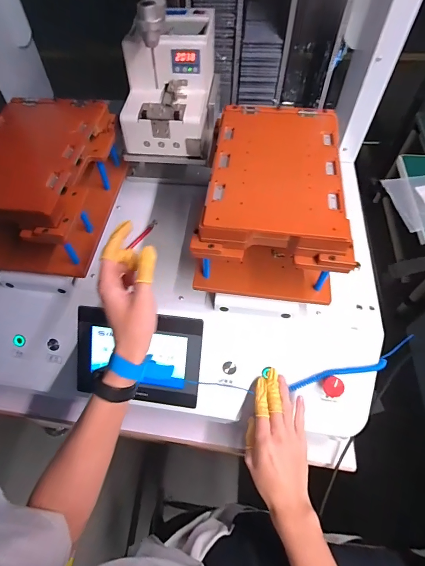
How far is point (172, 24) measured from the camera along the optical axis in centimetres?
50.1

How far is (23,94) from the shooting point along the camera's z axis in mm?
639

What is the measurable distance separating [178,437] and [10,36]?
30.39 inches

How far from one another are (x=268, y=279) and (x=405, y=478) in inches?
34.03

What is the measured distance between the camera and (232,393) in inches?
21.25

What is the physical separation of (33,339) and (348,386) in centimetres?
50.8

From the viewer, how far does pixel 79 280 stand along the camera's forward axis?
537 mm

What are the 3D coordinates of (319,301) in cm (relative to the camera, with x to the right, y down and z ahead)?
(14.7, 2.5, 48.4)

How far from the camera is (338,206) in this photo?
0.407m

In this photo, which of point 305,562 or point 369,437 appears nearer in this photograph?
point 305,562

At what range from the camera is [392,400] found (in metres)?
1.075

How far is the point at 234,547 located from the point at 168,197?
1.843 feet

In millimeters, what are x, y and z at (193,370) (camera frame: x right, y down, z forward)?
(-30, 136, 534)

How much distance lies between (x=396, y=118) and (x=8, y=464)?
1851mm

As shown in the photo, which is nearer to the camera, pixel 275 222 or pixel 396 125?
pixel 275 222

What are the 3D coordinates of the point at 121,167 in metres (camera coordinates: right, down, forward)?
(-0.170, -0.215, 0.614)

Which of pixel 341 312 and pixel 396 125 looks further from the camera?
pixel 396 125

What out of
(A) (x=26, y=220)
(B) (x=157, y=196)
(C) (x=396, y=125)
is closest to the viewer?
(A) (x=26, y=220)

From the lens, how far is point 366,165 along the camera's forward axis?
154.7 cm

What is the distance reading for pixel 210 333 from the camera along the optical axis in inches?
20.76

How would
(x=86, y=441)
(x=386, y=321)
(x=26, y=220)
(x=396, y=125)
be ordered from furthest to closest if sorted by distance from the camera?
(x=396, y=125) → (x=386, y=321) → (x=26, y=220) → (x=86, y=441)

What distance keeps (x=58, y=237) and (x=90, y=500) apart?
32.2cm

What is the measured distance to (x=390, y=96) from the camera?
4.481 feet
